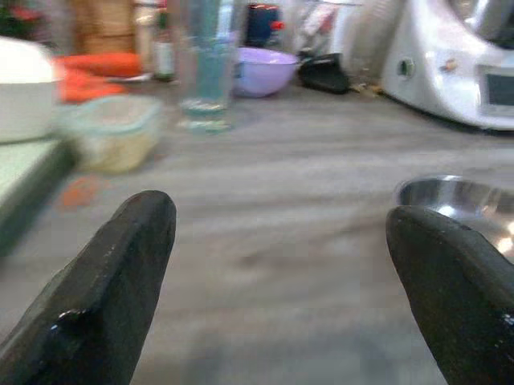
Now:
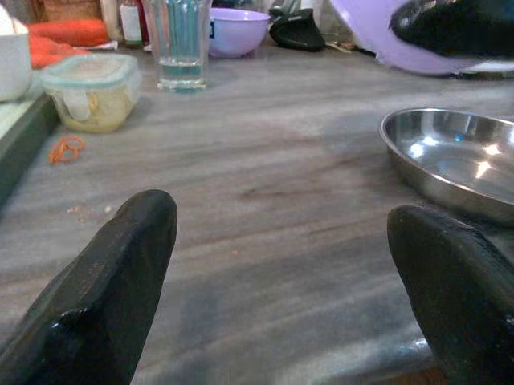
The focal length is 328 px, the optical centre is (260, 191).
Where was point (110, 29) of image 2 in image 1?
[144, 62]
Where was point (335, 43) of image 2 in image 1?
[362, 85]
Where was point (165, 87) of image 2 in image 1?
[187, 127]
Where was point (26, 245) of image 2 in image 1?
[21, 301]
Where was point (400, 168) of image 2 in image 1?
hidden
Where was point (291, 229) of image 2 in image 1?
[286, 307]
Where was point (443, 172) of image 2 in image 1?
hidden
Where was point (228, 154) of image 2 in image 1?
[235, 210]
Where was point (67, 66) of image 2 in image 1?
[92, 109]
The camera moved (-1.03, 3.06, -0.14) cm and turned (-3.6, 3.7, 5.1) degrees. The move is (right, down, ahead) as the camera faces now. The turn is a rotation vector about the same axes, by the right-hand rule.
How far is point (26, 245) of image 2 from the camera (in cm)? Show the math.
In image 1: (21, 301)
Lens distortion: small
With the camera's turn undone = (21, 301) rotated by (3.6, -3.7, -5.1) degrees = (3, 306)
Parallax in y = 306 − 245 = 61 px
Pixels from centre = 306 − 191 = 115 px
Depth = (focal length × move down − pixels from centre × move ahead) / parallax = (328 × 3.06 − 115 × (-0.14)) / 61 = (1003.68 − (-16.1)) / 61 = 1019.78 / 61 = 16.7 cm
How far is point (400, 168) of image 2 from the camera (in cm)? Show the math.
In image 1: hidden, so can't triangulate
Estimated depth ≈ 22.9 cm
